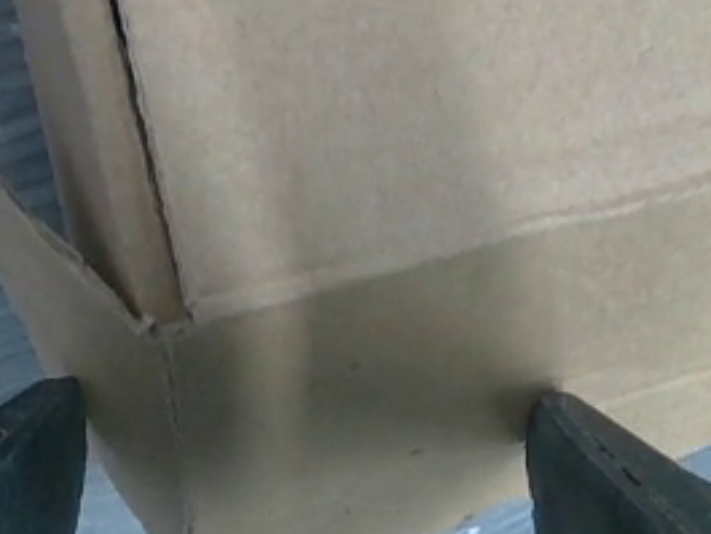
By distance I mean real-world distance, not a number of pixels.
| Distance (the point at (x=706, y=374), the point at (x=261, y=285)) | 7.4 cm |
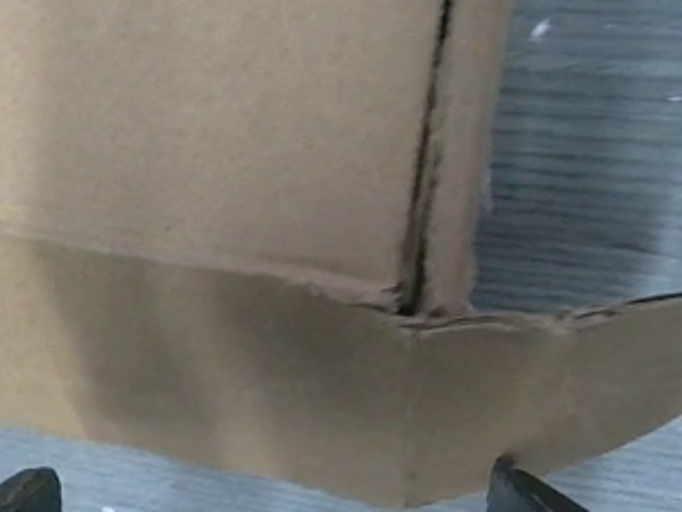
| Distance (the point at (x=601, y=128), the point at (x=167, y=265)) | 9.0 cm |
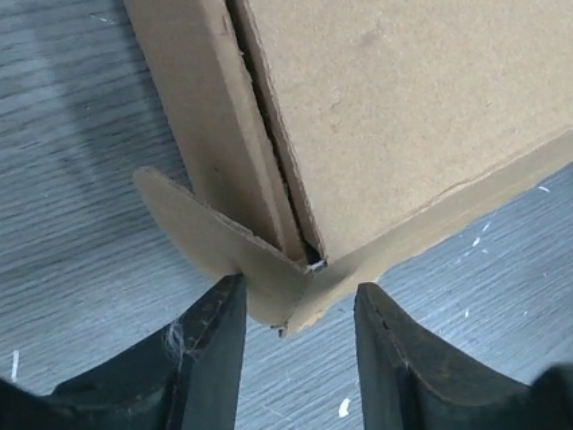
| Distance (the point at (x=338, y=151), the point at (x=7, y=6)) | 9.6 cm |
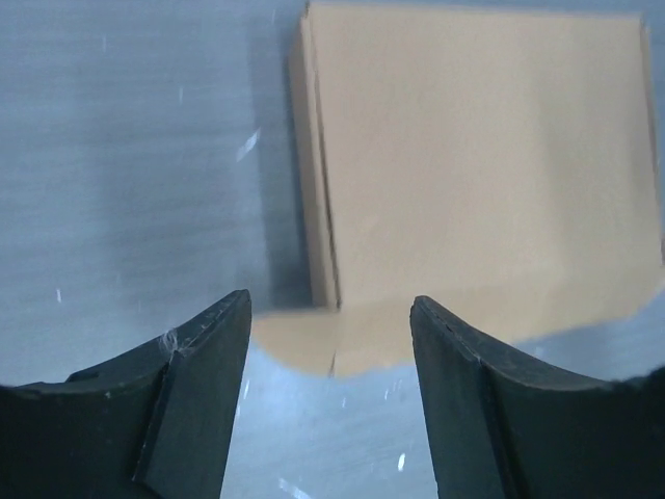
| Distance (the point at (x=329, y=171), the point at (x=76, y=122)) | 17.1 cm |
